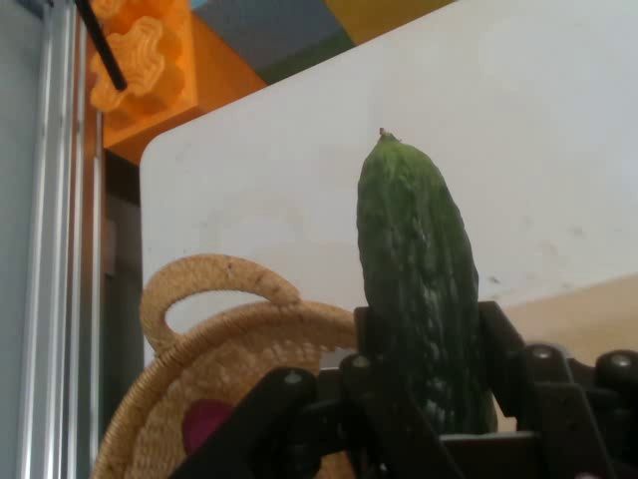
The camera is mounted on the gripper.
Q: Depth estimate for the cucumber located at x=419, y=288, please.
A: 16.2 cm
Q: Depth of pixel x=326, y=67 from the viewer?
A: 54.4 cm
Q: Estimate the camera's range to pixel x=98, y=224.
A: 65.5 cm
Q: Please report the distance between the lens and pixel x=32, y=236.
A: 64.8 cm
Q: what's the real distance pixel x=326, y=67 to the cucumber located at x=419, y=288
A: 41.7 cm
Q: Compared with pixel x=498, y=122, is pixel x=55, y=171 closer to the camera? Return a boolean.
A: false
